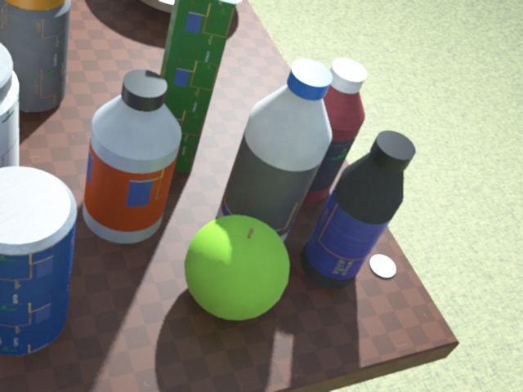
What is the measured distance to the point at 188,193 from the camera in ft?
1.893

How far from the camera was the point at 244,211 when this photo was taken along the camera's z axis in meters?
0.525

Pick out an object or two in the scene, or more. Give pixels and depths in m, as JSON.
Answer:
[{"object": "coin", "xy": [382, 266], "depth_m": 0.577}]

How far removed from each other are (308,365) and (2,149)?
272 mm

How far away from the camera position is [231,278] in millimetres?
451

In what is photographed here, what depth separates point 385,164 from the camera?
45.7 cm

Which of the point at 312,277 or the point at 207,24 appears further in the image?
the point at 312,277

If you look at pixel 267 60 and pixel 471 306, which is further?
pixel 471 306

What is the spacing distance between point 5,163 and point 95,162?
6.2 centimetres

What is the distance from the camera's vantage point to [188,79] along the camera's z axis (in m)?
0.516

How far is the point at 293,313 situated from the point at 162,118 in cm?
18.8

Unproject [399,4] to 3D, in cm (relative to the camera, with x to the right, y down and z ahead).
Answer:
(55.9, -77.7, 263.1)

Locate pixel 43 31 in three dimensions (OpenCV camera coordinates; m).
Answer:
(-0.177, -0.134, 0.528)

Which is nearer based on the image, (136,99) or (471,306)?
(136,99)

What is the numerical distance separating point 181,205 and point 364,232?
0.166 m

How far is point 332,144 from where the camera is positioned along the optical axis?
557 millimetres

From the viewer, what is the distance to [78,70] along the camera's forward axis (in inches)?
25.55

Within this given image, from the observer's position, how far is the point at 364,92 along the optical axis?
214.1cm
